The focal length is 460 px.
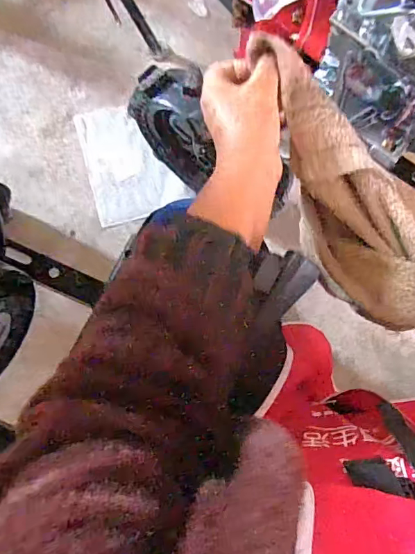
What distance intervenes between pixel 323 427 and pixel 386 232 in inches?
7.30

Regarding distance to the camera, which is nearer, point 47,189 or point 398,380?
point 398,380

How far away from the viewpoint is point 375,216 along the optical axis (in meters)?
0.401

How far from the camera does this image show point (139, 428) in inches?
10.92

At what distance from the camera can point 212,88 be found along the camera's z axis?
414 mm

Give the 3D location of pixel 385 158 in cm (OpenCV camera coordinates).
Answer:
(23.4, -15.1, 59.0)

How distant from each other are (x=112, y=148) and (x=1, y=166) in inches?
8.38

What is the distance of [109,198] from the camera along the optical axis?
982 mm

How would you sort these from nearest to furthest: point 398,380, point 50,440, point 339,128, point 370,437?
point 50,440
point 370,437
point 339,128
point 398,380

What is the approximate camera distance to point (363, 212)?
40.5cm

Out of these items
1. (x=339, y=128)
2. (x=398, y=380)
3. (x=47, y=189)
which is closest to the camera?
(x=339, y=128)

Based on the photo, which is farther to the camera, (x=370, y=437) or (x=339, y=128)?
(x=339, y=128)

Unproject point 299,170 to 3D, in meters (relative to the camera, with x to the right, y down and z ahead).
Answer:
(0.085, -0.092, 0.417)

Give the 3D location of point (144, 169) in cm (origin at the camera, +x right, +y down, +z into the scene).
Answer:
(-11.3, -20.4, 98.6)

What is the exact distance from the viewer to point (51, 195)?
3.260 ft

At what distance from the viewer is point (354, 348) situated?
858mm

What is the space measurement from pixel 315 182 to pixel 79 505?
0.312 meters

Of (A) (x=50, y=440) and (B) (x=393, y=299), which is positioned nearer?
(A) (x=50, y=440)

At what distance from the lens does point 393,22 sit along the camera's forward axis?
1.408 ft

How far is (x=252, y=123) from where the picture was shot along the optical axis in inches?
14.96

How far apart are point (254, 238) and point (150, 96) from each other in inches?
17.47

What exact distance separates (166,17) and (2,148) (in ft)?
1.415
